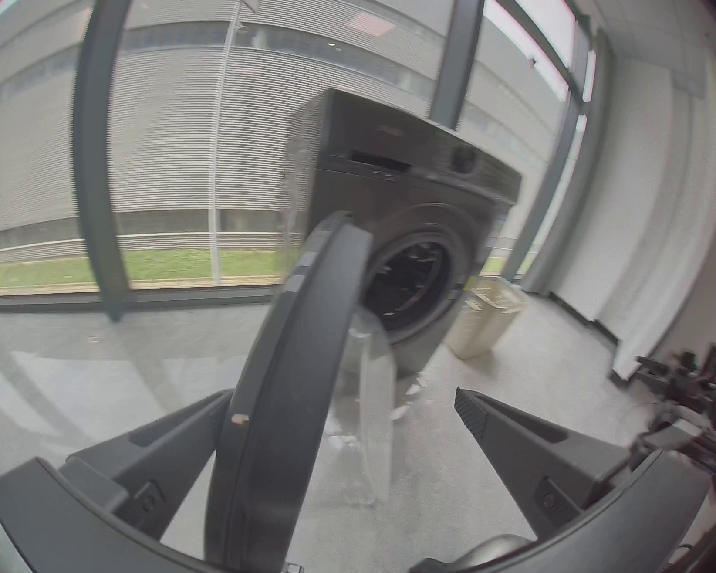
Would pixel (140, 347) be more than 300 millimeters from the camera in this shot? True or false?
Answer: True
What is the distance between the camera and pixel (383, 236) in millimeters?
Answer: 434
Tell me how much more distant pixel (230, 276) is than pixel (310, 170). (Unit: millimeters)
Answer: 694
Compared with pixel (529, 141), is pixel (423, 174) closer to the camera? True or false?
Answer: True
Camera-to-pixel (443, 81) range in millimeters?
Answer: 797
